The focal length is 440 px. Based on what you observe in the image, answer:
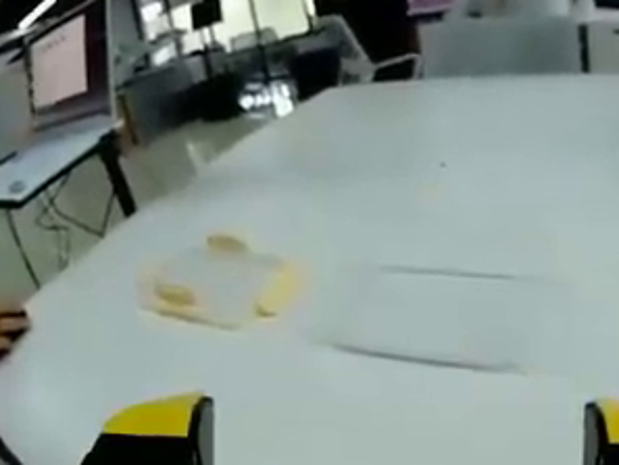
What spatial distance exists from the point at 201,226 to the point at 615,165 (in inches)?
22.78

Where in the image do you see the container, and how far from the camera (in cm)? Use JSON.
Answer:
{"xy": [219, 280], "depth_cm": 47.6}

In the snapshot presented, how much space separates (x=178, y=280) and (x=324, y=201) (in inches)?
8.63

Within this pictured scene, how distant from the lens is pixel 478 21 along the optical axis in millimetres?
1040

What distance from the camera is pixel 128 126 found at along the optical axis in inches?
183.55

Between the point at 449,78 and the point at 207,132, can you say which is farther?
the point at 207,132

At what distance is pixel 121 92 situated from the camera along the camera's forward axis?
4585 millimetres

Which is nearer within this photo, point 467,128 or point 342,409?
point 342,409

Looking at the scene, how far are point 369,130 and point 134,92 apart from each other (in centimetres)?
460.1

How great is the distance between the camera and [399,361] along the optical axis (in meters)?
0.316

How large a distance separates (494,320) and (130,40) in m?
6.047

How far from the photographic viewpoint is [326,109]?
1.053 meters

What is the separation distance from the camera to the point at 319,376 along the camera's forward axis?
32.6 centimetres

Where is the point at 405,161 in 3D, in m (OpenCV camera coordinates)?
(0.142, -0.106, 0.645)

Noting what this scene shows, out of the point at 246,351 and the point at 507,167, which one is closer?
the point at 246,351

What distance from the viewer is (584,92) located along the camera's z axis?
770mm

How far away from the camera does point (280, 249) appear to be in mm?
509

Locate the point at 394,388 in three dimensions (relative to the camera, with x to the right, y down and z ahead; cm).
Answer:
(5.7, 11.1, 29.6)
